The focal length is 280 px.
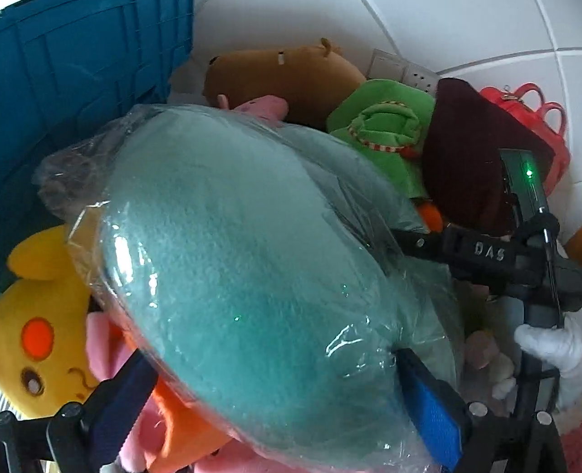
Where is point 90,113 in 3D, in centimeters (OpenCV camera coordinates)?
(-22.3, -15.1, 23.8)

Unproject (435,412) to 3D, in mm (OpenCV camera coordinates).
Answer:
(50, 56, 71)

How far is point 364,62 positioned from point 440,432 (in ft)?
2.12

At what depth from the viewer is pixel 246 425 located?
0.267 feet

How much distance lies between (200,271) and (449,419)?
0.09 meters

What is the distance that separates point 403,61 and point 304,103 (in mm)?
294

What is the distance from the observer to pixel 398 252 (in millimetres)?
171

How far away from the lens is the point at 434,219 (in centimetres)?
29.6

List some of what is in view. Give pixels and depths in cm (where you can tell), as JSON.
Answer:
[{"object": "yellow Pikachu toy", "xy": [30, 327]}, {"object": "green plush", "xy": [379, 132], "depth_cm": 29.6}, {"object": "brown capybara toy", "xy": [283, 72], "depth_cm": 39.5}, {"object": "dark maroon cushion", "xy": [469, 158], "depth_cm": 27.0}, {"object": "blue plastic crate", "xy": [21, 123]}]

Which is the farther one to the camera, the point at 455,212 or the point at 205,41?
the point at 205,41

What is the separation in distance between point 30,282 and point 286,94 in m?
0.41

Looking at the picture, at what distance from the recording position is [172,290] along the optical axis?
0.09 metres

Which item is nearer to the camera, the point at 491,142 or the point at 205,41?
the point at 491,142

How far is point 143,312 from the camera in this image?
0.09m

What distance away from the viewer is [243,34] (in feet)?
1.69

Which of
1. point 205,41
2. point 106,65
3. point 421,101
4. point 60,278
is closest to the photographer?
point 60,278

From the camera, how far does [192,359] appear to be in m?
0.08

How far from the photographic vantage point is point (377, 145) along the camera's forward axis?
0.29 meters
